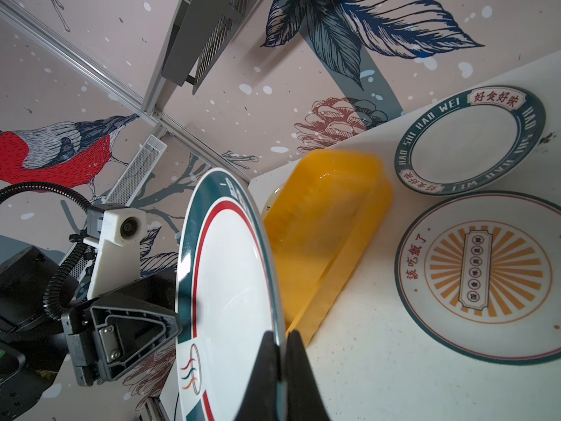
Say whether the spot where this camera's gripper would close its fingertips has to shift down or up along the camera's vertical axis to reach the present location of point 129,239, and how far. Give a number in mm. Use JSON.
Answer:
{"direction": "up", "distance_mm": 21}

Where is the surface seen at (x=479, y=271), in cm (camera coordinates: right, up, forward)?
(22.5, -6.4, 26.6)

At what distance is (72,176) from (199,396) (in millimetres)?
742

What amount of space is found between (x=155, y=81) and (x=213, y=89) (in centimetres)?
14.7

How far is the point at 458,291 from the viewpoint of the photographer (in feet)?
0.895

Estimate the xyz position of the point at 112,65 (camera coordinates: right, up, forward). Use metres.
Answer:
(-0.486, 0.391, 0.678)

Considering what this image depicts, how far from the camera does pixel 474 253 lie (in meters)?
0.277

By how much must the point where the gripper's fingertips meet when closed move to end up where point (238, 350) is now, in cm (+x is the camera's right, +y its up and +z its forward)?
(-2.7, -3.7, 6.1)

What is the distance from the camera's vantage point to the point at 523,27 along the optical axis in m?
0.325

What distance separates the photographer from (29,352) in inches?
9.88

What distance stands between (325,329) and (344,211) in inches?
7.99

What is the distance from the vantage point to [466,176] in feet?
1.065

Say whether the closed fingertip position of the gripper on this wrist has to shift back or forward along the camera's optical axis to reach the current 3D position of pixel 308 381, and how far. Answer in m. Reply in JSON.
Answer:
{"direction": "back", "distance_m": 0.026}

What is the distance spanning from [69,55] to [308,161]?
2.406 feet

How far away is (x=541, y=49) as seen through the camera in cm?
33.4

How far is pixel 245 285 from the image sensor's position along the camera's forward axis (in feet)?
0.502

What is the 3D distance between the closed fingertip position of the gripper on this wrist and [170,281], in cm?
20.1

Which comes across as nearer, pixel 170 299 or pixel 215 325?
pixel 215 325

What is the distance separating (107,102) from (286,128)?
0.562 m

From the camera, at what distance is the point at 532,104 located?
0.965 feet

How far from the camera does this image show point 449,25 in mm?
354

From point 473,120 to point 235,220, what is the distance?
1.313 feet

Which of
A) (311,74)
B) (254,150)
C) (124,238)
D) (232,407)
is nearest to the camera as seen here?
(232,407)

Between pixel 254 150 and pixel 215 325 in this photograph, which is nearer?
pixel 215 325

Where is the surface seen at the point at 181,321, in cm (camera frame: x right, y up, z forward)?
(-8.3, -8.7, 19.8)

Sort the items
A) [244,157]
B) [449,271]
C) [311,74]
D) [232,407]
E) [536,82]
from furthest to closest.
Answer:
[244,157] > [311,74] > [536,82] > [449,271] > [232,407]
